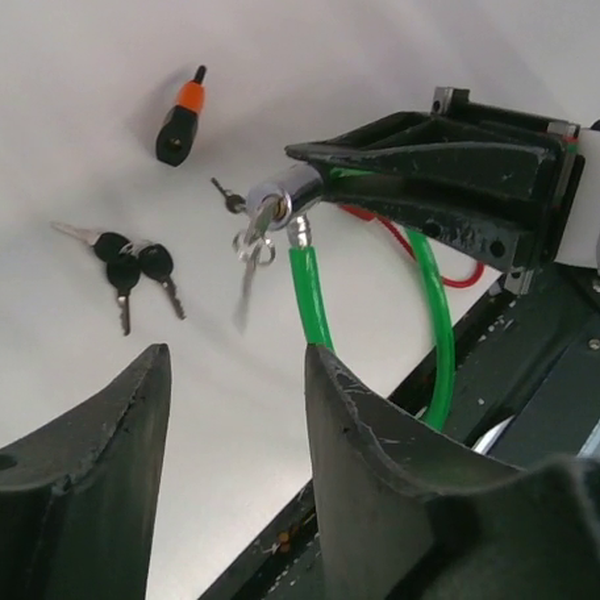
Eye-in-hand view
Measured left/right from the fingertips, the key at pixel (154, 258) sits 6 cm left.
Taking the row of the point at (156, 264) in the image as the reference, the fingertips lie below it.
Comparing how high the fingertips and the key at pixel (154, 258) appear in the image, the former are lower.
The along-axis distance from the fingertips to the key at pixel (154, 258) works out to 17 cm.
